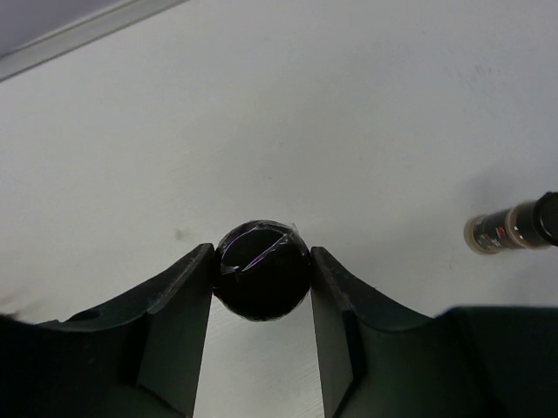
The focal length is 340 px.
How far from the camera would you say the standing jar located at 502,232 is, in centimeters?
28.5 centimeters.
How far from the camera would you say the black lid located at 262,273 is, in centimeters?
13.6 centimeters.
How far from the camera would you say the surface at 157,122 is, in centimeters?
37.6 centimeters.
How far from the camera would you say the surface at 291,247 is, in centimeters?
13.7 centimeters.
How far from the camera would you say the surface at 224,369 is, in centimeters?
32.6 centimeters.
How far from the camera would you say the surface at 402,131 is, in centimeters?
36.5 centimeters.
